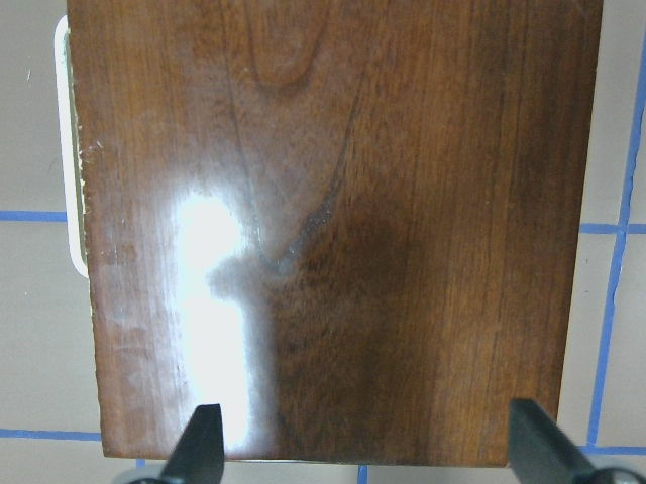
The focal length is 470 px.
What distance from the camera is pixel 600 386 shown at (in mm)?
486

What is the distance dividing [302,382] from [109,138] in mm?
164

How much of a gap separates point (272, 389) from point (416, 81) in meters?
0.18

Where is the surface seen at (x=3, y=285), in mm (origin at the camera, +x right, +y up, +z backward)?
(-328, -43, -474)

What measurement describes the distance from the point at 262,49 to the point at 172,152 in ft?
0.22

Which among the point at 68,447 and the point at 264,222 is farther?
the point at 68,447

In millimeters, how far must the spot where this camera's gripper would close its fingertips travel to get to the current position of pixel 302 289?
98

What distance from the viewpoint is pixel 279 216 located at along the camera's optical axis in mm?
242

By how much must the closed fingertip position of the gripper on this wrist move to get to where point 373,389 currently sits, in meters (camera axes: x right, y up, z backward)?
(0.015, -0.024, -0.102)

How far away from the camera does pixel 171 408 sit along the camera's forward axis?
26.5cm

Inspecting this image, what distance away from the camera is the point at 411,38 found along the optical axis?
8.91 inches

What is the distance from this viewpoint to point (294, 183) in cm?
23.9

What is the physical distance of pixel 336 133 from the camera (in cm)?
23.4

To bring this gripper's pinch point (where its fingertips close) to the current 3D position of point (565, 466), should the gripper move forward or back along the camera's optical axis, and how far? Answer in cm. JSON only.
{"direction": "back", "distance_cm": 5.0}

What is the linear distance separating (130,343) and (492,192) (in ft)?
0.69

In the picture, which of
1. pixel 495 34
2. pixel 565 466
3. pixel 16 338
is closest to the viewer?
pixel 565 466

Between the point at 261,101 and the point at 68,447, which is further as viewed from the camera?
the point at 68,447

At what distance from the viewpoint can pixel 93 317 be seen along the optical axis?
0.832 feet

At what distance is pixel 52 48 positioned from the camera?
1.415 ft

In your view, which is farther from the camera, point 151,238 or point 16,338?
point 16,338

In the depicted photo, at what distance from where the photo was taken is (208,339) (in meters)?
0.26

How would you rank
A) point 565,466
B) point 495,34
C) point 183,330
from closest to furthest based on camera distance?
point 565,466 < point 495,34 < point 183,330

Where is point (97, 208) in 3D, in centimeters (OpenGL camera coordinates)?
(-11.8, 1.8, -24.2)

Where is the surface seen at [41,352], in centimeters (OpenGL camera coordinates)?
(-29.6, -11.3, -48.7)

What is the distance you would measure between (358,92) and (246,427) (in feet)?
0.63

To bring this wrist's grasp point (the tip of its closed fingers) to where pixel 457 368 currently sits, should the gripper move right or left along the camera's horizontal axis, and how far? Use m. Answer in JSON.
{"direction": "right", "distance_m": 0.061}

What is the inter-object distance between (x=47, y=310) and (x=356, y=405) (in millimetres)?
370
